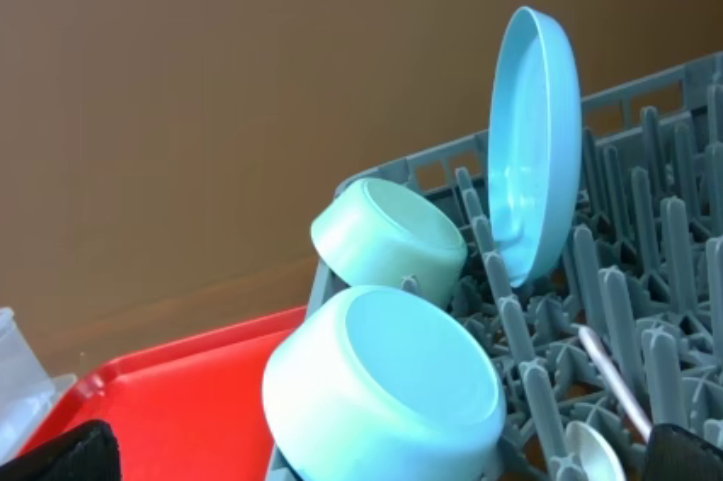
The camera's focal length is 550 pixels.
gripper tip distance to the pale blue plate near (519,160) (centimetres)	37.9
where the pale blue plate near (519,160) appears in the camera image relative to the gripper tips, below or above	above
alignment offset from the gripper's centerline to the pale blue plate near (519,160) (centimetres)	10.8 to the right; 4.9 down
